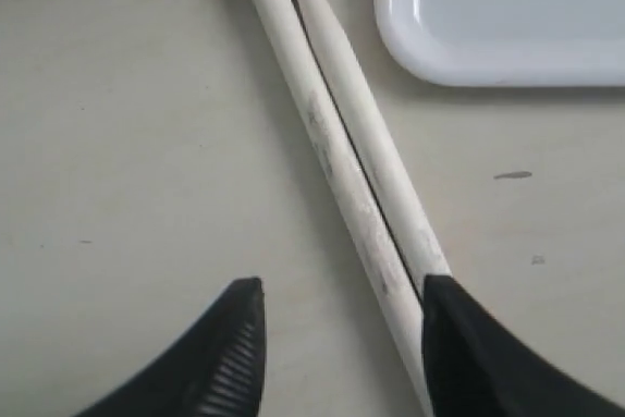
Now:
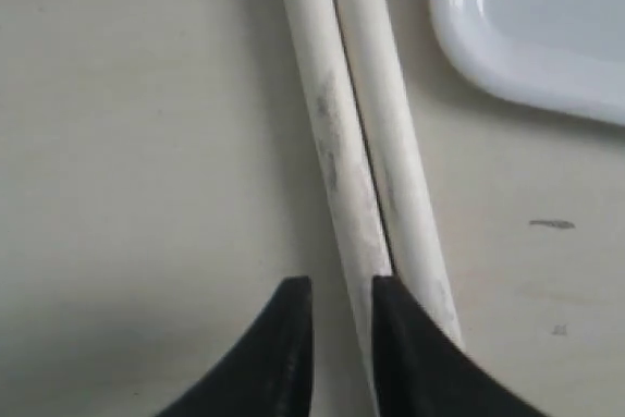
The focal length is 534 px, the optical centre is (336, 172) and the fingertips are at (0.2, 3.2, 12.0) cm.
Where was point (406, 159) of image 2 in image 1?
[381, 144]
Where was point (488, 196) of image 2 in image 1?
[455, 161]
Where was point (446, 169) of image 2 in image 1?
[416, 146]
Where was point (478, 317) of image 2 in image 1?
[466, 258]
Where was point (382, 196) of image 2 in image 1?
[369, 174]
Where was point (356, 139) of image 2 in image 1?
[341, 136]
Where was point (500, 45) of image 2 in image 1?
[439, 46]
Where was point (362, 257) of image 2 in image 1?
[361, 222]
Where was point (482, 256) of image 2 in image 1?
[458, 208]
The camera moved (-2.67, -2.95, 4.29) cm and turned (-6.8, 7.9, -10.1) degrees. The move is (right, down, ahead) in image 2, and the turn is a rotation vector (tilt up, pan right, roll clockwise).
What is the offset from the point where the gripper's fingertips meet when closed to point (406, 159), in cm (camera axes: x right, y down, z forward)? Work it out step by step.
Match in image 1: (381, 144)
Lens distortion: small
Corrected for the turn = (381, 144) rotated by (6.8, -7.9, 10.1) degrees = (318, 82)
Parallax in x = 318 - 406 = -88 px
Pixels from centre = 318 - 336 = -18 px
Depth = (focal length × move right - pixels from centre × move ahead) / parallax = (534 × (-2.67) - (-18) × 4.29) / (-88) = (-1425.78 - (-77.22)) / (-88) = -1348.56 / (-88) = 15.3 cm
Right of the camera = (x - centre x) × depth / focal length = (406 - 336) × 15.3 / 534 = 2.0 cm
Down from the camera = (y - centre y) × depth / focal length = (159 - 172) × 15.3 / 534 = -0.4 cm
From the fingertips = (right, down, depth) - fingertips = (2.0, -0.4, 15.3) - (0.2, 3.2, 12.0) = (1.8, -3.6, 3.3) cm
Would the fingertips close on that exact spot? no
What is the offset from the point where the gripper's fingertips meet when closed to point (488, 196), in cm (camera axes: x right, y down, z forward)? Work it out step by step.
Match in image 1: (455, 161)
Lens distortion: small
Corrected for the turn = (455, 161) rotated by (6.8, -7.9, 10.1) degrees = (386, 113)
Parallax in x = 386 - 488 = -102 px
Pixels from centre = 386 - 336 = 50 px
Depth = (focal length × move right - pixels from centre × move ahead) / parallax = (534 × (-2.67) - 50 × 4.29) / (-102) = (-1425.78 - 214.5) / (-102) = -1640.28 / (-102) = 16.1 cm
Right of the camera = (x - centre x) × depth / focal length = (488 - 336) × 16.1 / 534 = 4.6 cm
Down from the camera = (y - centre y) × depth / focal length = (196 - 172) × 16.1 / 534 = 0.7 cm
From the fingertips = (right, down, depth) - fingertips = (4.6, 0.7, 16.1) - (0.2, 3.2, 12.0) = (4.4, -2.5, 4.1) cm
Would the fingertips close on that exact spot? no
